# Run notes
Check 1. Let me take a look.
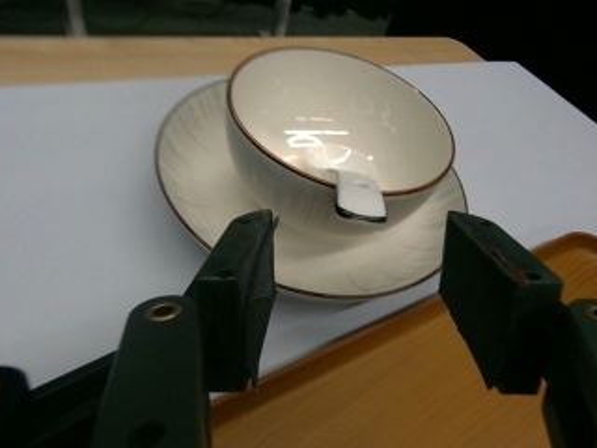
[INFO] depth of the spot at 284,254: 8.8 in
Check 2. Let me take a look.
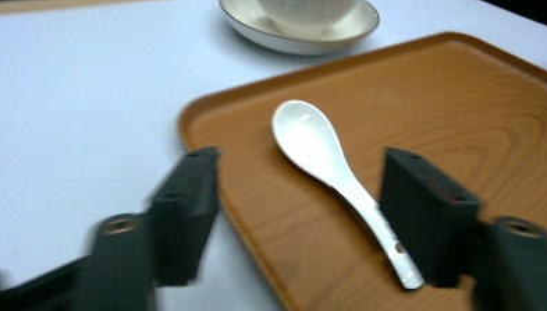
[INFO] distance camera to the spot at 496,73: 12.6 in
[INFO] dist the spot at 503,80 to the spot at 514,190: 5.6 in
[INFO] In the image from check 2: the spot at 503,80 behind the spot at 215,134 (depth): 3.1 in
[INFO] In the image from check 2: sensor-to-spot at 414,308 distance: 6.9 in
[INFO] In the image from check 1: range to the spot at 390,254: 9.2 in
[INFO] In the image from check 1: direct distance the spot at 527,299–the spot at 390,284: 5.6 in
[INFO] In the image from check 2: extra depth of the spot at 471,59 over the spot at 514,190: 3.9 in
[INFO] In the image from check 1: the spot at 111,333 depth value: 7.4 in
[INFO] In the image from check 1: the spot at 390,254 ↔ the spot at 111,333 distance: 5.9 in
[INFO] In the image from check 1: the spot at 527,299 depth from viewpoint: 2.7 in
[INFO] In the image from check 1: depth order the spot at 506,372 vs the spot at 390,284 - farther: the spot at 390,284
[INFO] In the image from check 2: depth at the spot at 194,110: 9.4 in
